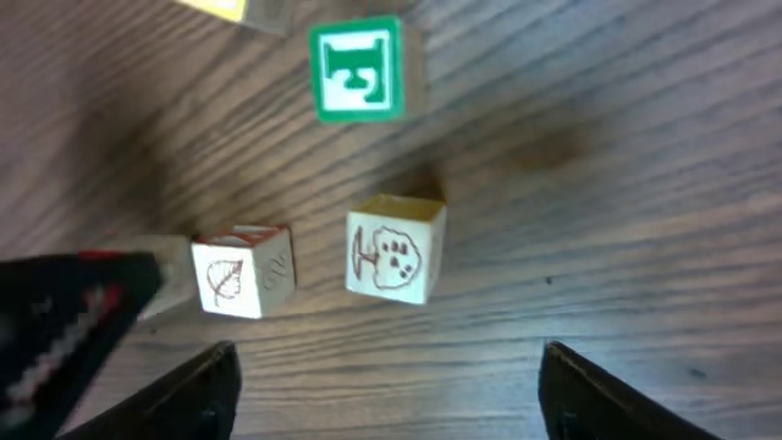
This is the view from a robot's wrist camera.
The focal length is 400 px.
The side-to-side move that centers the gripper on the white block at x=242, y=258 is 5.7cm to the left.
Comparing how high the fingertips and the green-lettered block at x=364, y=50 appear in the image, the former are lower.
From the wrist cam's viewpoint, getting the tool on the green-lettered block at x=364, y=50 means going up.
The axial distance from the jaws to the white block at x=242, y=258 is 6.1cm.
